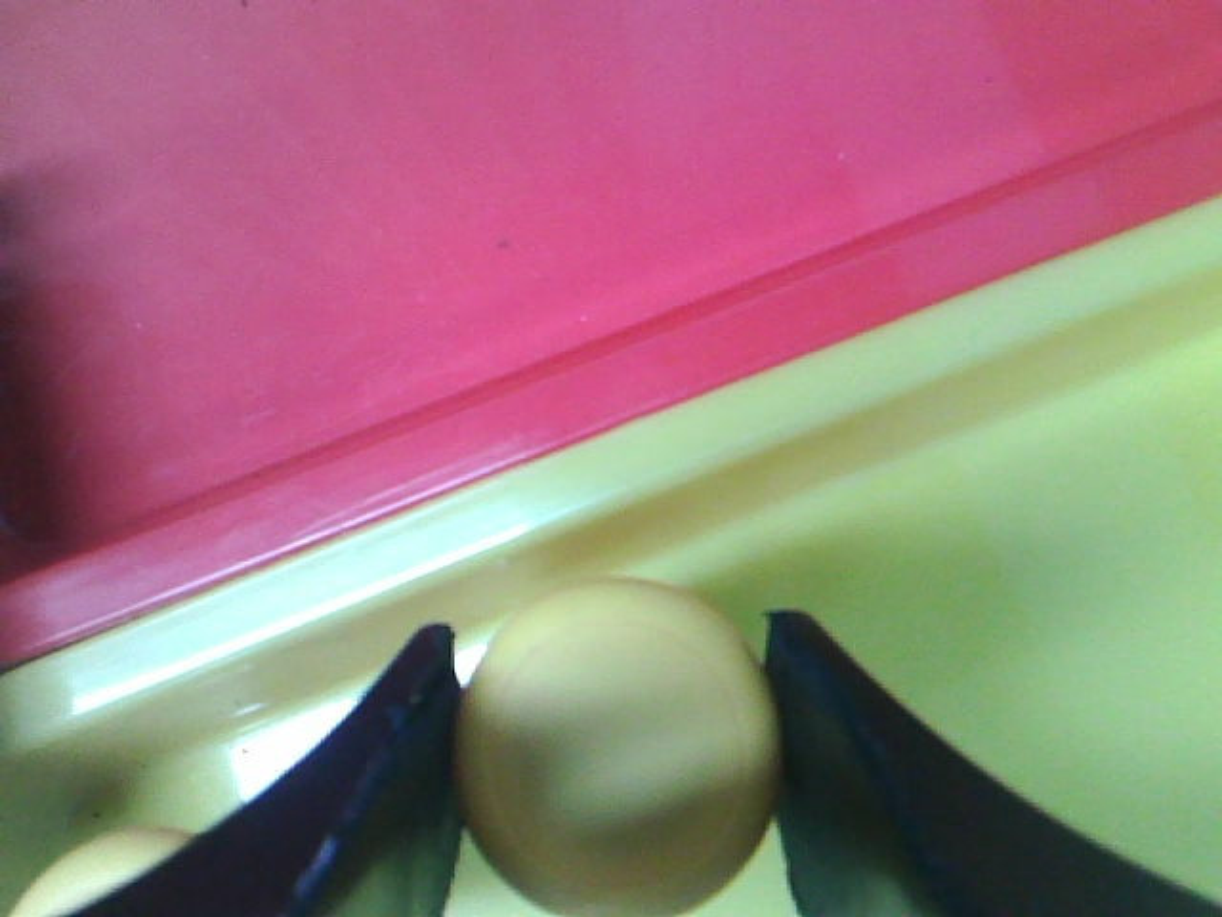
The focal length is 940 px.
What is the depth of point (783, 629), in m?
0.105
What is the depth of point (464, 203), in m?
0.212
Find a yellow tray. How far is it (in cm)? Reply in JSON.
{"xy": [995, 516], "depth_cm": 19.3}
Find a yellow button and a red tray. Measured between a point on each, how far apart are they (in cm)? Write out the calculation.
Yellow button: at (617, 746), depth: about 9.9 cm
Red tray: at (476, 232), depth: about 21.1 cm
Offset across the image: about 8.4 cm
Depth offset = 21.1 - 9.9 = 11.2 cm
Straight-line distance = sqrt(offset across the image^2 + depth offset^2) = sqrt(8.4^2 + 11.2^2) = 14.0 cm
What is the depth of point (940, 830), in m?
0.068
